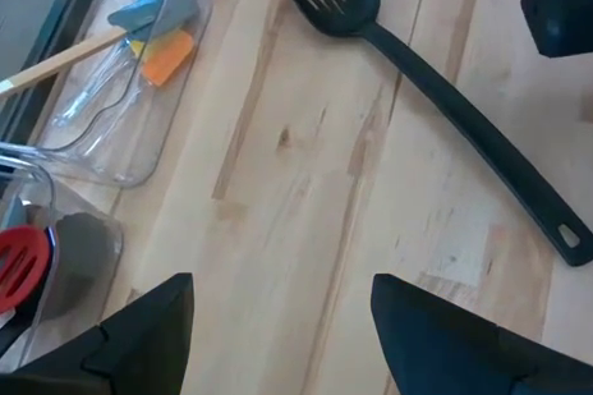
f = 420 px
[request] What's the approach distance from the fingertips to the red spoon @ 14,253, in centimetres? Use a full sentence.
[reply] In the pointing direction, the distance still to close between the jaws and the red spoon @ 14,253 is 21.1 cm.
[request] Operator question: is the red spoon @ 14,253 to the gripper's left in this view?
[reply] Yes.
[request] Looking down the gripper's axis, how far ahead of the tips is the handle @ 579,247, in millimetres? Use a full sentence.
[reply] The forward distance from the fingertips along the gripper's axis to the handle @ 579,247 is 156 mm.
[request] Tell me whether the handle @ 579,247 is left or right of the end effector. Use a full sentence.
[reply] Relative to the end effector, the handle @ 579,247 falls on the right.
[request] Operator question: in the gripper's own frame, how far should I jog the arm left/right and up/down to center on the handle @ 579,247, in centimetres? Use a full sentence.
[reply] Move the gripper 21.3 cm to the right and 5.7 cm down.
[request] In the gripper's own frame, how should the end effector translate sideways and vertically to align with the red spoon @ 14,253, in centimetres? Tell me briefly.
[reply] Shift 20.2 cm to the left and 8.8 cm down.
